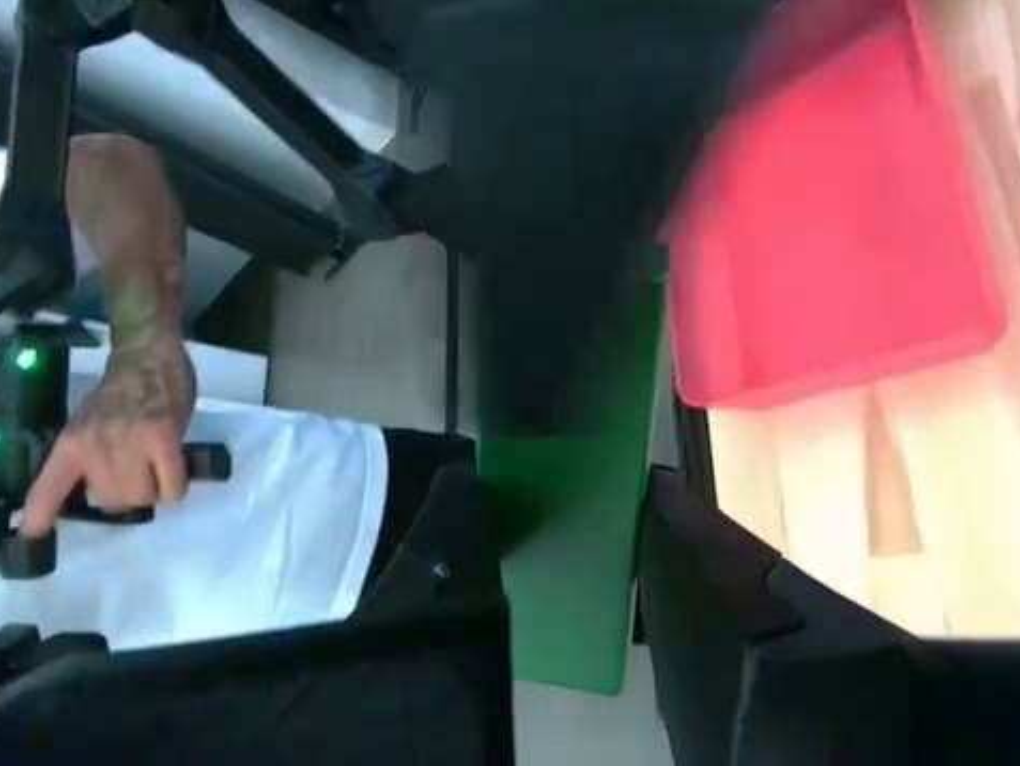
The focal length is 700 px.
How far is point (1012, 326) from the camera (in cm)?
37.7
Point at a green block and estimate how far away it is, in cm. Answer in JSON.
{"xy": [572, 478], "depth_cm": 9.2}
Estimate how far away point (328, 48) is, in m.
2.876
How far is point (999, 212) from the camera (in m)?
0.393
